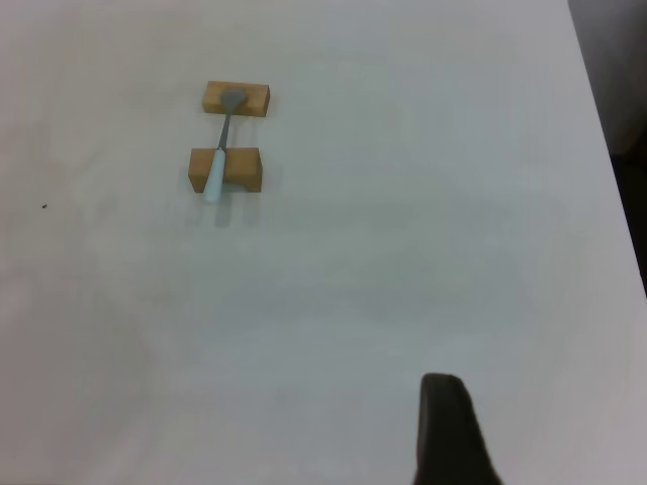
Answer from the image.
Camera-to-point (x=456, y=120) range, in centimeters? -> ~62.5cm
Camera-to-point (x=337, y=101) range, in centimeters? -> ~64.1cm
Camera-to-point (x=602, y=300) range, in centimeters? -> ~52.9cm
Camera-to-point (x=53, y=110) range, in centimeters? -> ~64.1cm
Camera-to-point (x=581, y=406) range, in centimeters? -> ~48.7cm
Camera-to-point (x=454, y=54) range, in centimeters? -> ~66.9cm
